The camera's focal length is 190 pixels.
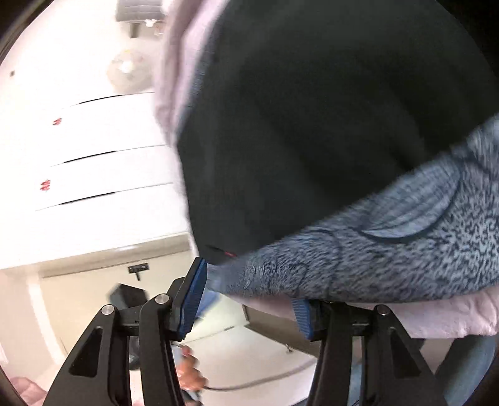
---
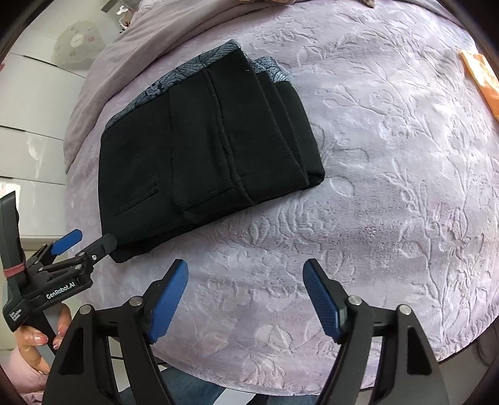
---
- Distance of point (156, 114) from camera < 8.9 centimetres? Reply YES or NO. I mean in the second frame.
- NO
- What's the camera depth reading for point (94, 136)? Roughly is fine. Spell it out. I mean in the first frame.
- eighty-eight centimetres
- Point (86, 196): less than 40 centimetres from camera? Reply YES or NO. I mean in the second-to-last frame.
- NO
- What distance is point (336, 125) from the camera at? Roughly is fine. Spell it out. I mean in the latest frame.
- fourteen centimetres
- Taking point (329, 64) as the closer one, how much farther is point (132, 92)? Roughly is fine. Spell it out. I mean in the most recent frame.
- eleven centimetres
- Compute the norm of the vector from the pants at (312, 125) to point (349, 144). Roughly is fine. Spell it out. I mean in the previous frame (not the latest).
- two centimetres
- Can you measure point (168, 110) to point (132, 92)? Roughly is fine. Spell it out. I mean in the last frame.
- twenty-one centimetres
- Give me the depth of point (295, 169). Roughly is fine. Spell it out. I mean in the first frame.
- ten centimetres
